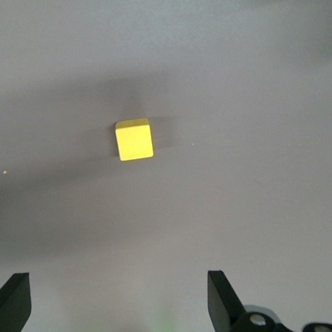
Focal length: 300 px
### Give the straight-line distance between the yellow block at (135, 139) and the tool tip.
29.3 cm.

